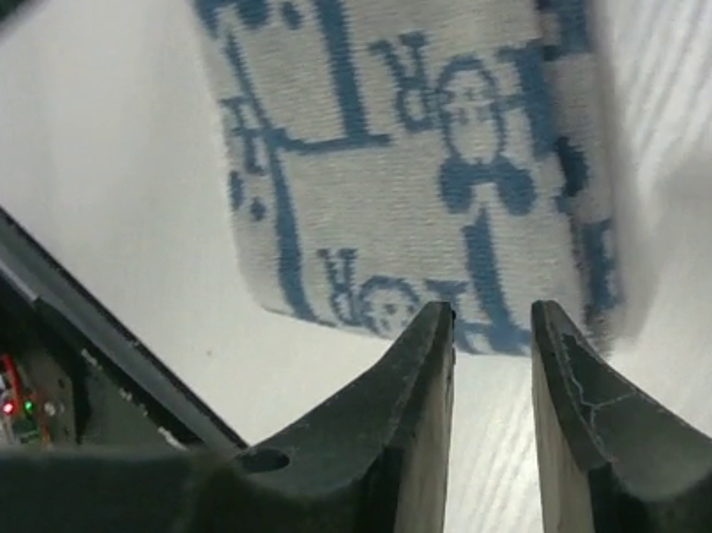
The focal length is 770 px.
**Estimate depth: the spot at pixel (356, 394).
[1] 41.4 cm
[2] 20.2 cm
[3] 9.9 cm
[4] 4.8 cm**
3

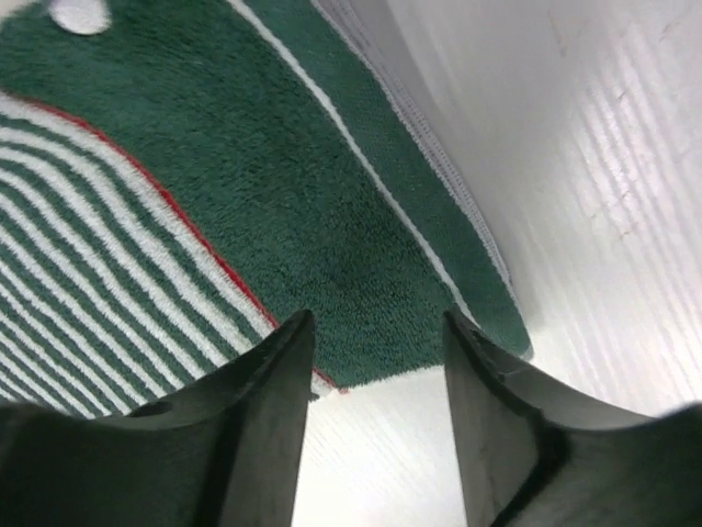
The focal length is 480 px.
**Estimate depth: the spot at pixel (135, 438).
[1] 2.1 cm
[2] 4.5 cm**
2

